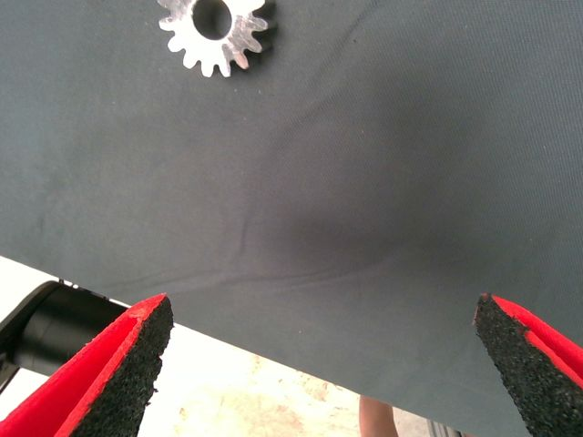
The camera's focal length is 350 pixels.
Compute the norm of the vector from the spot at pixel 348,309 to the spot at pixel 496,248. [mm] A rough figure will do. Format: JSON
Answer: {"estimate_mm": 93}
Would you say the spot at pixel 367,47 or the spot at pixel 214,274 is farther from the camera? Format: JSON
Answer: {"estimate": "spot at pixel 214,274"}
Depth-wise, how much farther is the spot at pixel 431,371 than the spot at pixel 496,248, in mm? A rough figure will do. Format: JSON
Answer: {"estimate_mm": 53}
